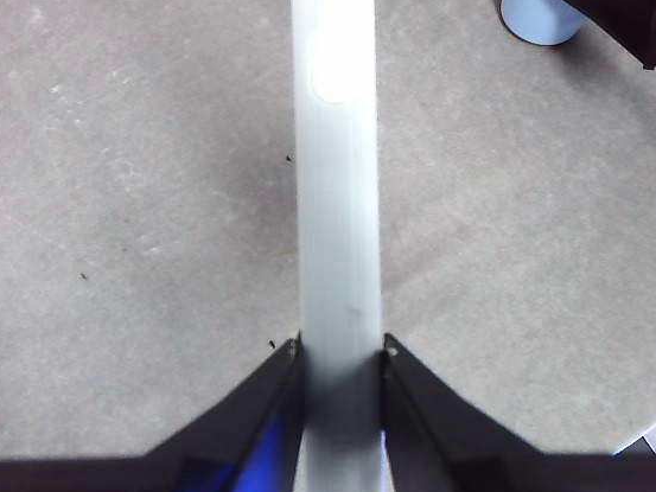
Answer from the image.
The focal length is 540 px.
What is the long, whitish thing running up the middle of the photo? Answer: It is a smooth, pale strip or bar that looks blurry up close, though exactly what it is isn't clear.
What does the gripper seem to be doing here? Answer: Holding or moving a long pale object
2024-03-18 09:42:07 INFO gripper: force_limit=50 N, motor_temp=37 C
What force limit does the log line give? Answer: 50 N
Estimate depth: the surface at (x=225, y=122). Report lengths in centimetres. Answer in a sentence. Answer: The surface at (x=225, y=122) sits about 36.7 centimeters away.
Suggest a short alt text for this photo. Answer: Pale strip held over a grey surface
